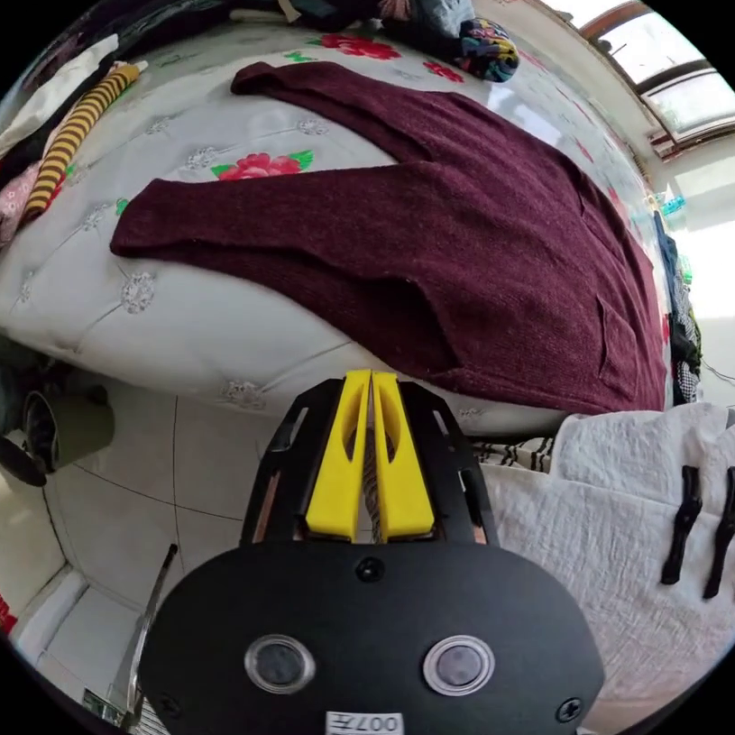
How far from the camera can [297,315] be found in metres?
0.194

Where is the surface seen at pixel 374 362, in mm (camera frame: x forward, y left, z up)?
(211, -6, 5)

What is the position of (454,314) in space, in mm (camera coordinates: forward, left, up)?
(209, -75, 46)

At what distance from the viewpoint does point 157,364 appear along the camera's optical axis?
16.6 cm

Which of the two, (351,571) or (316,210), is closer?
(351,571)

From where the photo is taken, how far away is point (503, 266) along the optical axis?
0.771 feet

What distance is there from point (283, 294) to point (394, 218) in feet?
0.399

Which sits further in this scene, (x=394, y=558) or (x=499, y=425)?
(x=499, y=425)

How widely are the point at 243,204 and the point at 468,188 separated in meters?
0.235

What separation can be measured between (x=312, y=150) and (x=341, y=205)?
0.293 feet

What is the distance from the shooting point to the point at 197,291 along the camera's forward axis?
0.173m

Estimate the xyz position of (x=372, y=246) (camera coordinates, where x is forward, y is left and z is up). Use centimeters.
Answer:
(20.3, -0.4, 10.3)

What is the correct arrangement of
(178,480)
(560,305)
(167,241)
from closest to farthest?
1. (167,241)
2. (560,305)
3. (178,480)

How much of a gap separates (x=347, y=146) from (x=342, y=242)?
0.137 m

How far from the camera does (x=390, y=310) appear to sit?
0.674 feet

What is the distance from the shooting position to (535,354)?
9.30 inches

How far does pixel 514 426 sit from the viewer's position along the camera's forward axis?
262mm

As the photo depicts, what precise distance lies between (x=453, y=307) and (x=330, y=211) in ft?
0.447

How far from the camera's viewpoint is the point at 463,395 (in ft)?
0.731

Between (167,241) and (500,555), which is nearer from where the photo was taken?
(500,555)

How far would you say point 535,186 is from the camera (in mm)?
270

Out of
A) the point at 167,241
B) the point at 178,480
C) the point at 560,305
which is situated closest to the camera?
the point at 167,241

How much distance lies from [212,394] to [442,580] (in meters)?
0.208
